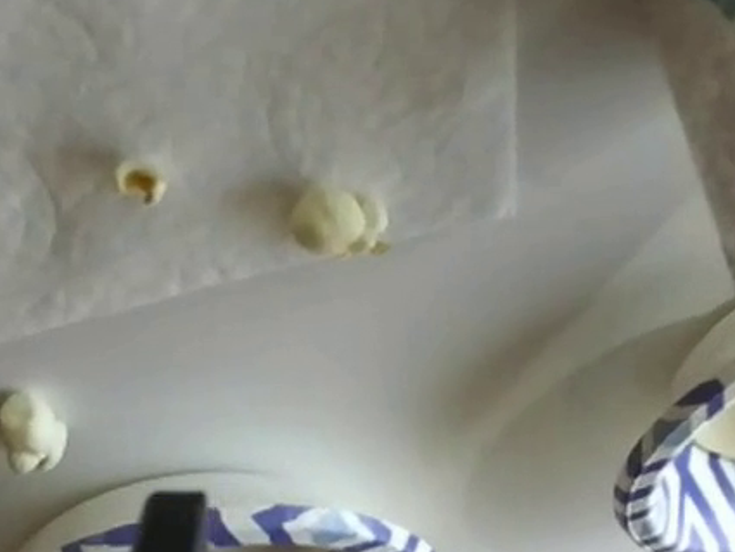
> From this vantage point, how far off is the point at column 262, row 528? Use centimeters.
approximately 30.8 cm
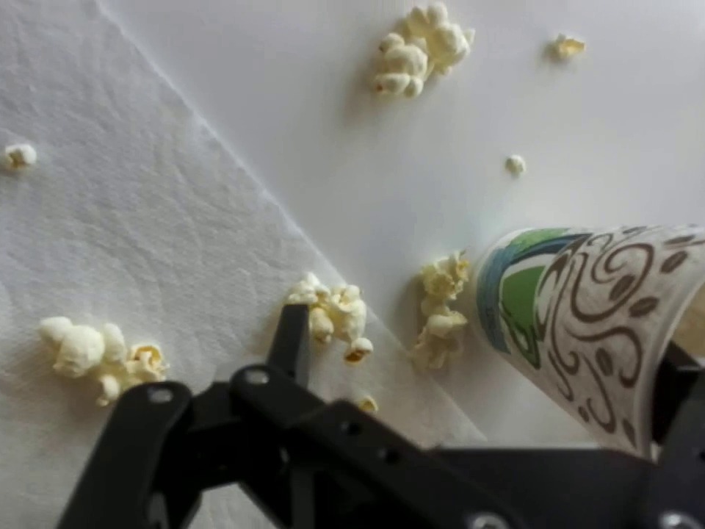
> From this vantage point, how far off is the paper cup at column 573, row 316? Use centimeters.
approximately 16.6 cm
